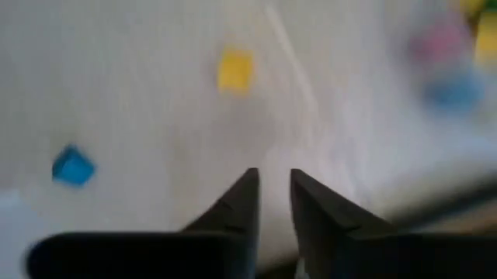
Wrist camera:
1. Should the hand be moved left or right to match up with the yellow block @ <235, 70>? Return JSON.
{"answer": "left"}
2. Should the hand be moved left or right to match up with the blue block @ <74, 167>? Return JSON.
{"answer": "left"}
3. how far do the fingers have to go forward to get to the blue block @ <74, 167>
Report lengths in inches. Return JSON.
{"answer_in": 5.5}
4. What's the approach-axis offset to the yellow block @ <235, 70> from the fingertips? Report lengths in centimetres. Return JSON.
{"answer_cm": 16.0}
